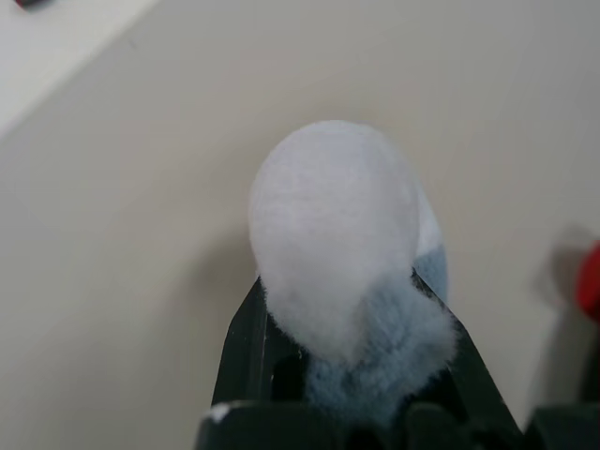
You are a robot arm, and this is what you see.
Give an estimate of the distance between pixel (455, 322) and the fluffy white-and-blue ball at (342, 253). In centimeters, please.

2.3 cm

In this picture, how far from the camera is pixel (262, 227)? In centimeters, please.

7.2 cm

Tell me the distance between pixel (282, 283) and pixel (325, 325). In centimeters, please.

1.0 cm

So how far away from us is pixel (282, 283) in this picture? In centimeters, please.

6.3 cm

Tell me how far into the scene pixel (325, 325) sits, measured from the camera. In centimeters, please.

6.1 cm

